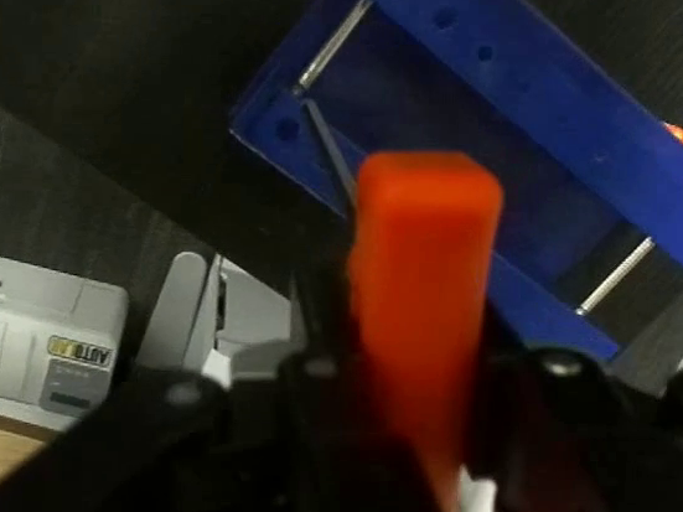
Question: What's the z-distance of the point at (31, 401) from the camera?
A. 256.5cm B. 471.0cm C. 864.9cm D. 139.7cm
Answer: D

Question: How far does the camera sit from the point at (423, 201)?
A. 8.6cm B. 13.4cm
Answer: B

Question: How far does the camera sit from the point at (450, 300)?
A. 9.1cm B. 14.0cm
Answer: B

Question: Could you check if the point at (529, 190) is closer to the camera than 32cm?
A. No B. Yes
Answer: A

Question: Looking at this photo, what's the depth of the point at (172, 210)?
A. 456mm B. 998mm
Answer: A

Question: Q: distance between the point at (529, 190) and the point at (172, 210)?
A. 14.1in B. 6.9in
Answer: B

